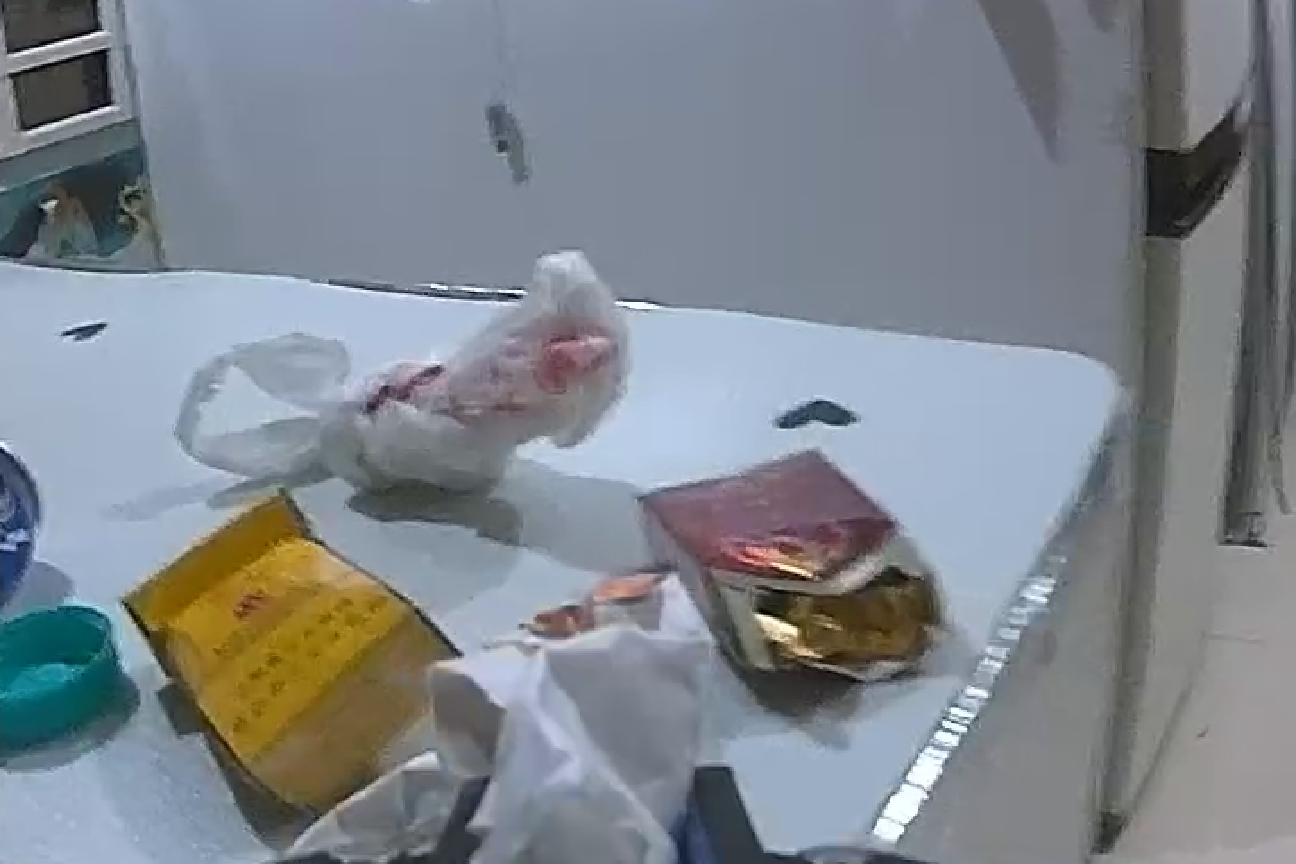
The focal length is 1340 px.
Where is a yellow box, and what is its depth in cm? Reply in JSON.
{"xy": [296, 644], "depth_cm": 30.2}
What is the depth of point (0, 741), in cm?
32.9
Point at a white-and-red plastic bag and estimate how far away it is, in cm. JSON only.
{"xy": [475, 394], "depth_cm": 40.2}
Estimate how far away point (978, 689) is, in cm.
31.2
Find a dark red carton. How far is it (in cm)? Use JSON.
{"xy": [779, 555], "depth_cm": 33.3}
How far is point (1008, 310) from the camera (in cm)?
105.3
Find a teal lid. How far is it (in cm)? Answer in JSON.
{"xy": [54, 671], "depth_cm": 35.8}
